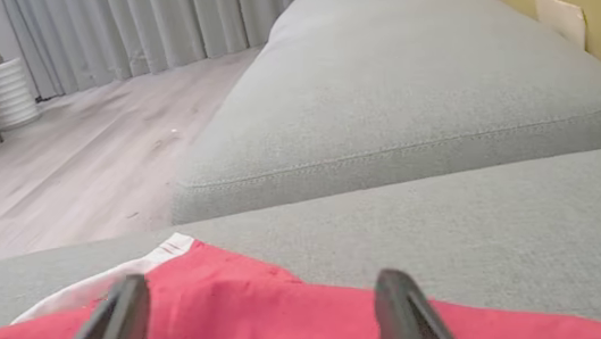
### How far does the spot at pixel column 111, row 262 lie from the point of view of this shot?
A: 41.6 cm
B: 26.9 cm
A: 41.6 cm

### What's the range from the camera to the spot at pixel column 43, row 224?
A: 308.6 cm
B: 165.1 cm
B: 165.1 cm

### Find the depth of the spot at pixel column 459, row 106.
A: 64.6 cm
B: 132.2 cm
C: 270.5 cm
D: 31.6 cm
A: 64.6 cm

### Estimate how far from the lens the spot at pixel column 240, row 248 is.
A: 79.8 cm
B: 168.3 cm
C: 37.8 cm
C: 37.8 cm

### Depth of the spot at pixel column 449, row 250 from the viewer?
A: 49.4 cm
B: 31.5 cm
B: 31.5 cm

